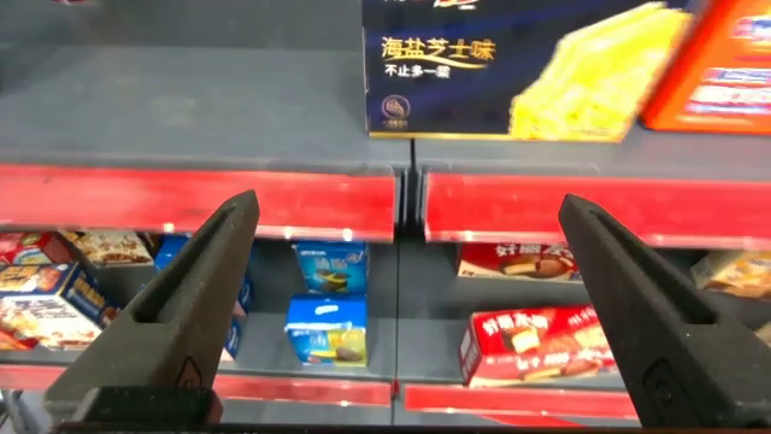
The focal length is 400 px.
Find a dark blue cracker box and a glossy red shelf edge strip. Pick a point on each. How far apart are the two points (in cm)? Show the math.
Dark blue cracker box: pixel (325, 327), depth ~ 49.2 cm
Glossy red shelf edge strip: pixel (317, 205), depth ~ 25.2 cm
Gap in the image plane ~ 14.9 cm
Depth gap = 49.2 - 25.2 = 24.0 cm
Total distance = sqrt(gap in the image plane**2 + depth gap**2) = sqrt(14.9**2 + 24.0**2) = 28.2 cm
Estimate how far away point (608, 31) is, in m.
0.200
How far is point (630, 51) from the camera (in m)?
0.207
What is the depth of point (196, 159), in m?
0.248
